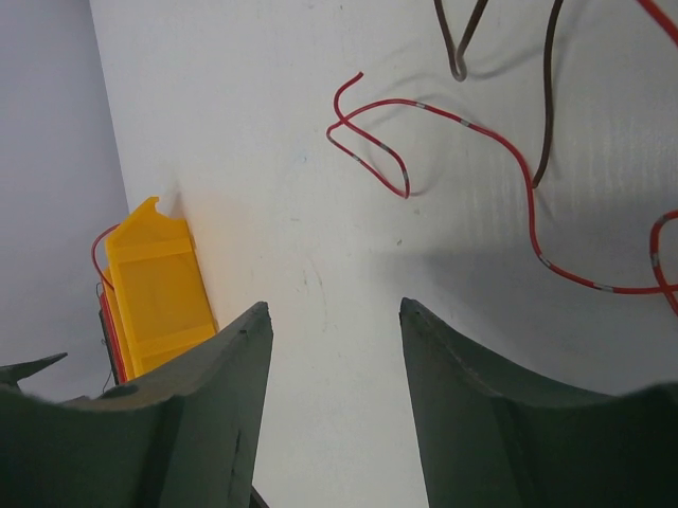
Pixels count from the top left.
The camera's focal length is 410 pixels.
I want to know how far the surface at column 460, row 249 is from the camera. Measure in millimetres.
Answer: 144 mm
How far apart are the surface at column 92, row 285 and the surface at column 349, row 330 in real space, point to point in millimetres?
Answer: 715 mm
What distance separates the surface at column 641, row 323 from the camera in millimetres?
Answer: 102 mm
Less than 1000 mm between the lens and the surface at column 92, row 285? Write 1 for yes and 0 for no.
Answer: 1
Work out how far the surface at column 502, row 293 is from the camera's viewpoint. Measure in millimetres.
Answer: 134 mm
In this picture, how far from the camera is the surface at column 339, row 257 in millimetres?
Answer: 207 mm
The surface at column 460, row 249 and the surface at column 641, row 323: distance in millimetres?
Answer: 57 mm
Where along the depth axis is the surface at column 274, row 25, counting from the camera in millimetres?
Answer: 216 mm
